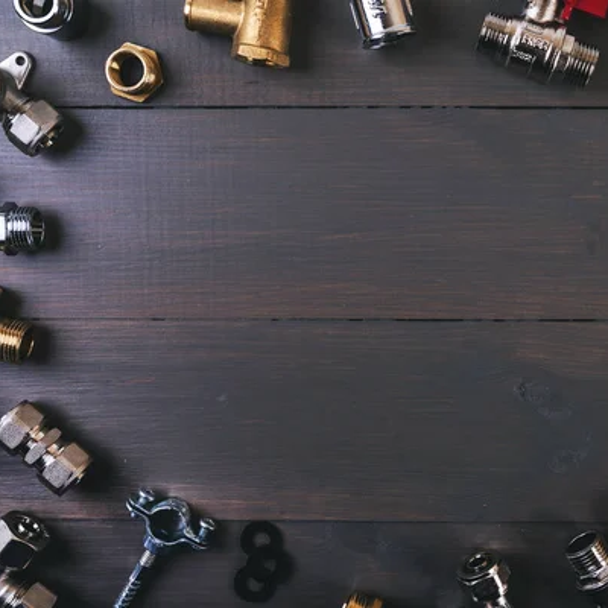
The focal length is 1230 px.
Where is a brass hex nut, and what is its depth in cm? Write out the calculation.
Position in the image: (137, 79)
Edges: (113, 52), (155, 91)
Size in the image = sqrt((155 - 113)^2 + (91 - 52)^2) = 57 px
Physical size ≈ 2.9 cm
Distance = focal length * physical size / size in the image = 1230 * 2.9 / 57 = 62.6 cm
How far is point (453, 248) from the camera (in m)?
0.625
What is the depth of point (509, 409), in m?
0.628
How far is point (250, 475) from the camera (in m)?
0.632
